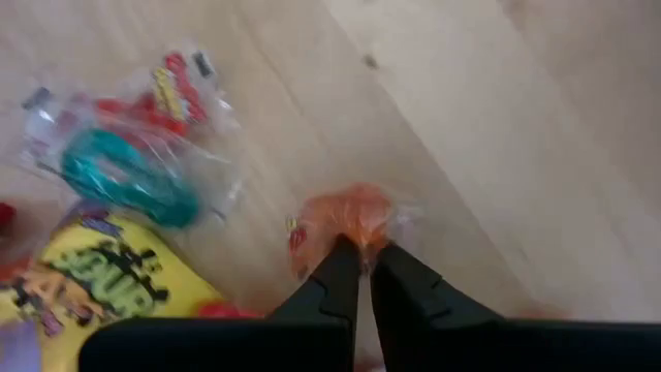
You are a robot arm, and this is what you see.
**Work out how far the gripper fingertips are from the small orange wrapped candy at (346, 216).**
I'd put it at 14 millimetres.

